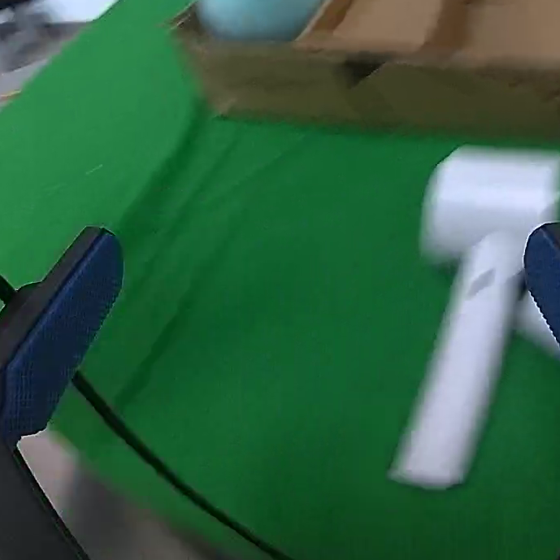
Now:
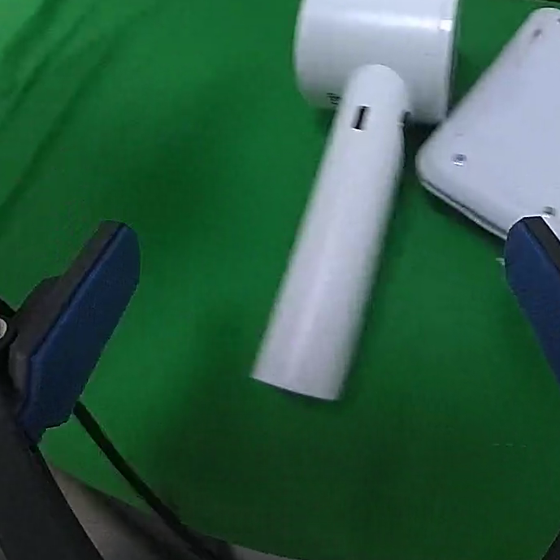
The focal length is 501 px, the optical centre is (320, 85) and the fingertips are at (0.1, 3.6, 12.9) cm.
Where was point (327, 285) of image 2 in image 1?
[452, 412]
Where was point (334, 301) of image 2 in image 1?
[457, 419]
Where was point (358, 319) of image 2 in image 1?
[477, 430]
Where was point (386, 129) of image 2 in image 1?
[500, 294]
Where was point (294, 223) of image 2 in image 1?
[422, 360]
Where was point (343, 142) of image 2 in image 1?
[467, 301]
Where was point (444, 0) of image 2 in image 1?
[547, 177]
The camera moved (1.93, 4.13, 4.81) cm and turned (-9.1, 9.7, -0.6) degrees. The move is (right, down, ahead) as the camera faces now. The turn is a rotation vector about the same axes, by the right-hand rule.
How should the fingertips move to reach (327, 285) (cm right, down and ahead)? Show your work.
In image 1: (452, 412)
Lens distortion: too large to triangulate
Depth ≈ 13.2 cm
Right of the camera ≈ 0.2 cm
Down from the camera ≈ 5.6 cm
From the fingertips = (right, down, depth) − fingertips = (0.2, 5.6, 13.2) − (0.1, 3.6, 12.9) = (0.1, 2.0, 0.3) cm
Is that point where the fingertips would close? no
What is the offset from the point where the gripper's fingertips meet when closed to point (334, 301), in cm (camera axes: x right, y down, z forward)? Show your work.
In image 1: (457, 419)
Lens distortion: too large to triangulate
Depth ≈ 13.1 cm
Right of the camera ≈ 0.4 cm
Down from the camera ≈ 6.0 cm
From the fingertips = (right, down, depth) − fingertips = (0.4, 6.0, 13.1) − (0.1, 3.6, 12.9) = (0.3, 2.4, 0.2) cm
Is that point where the fingertips would close? no
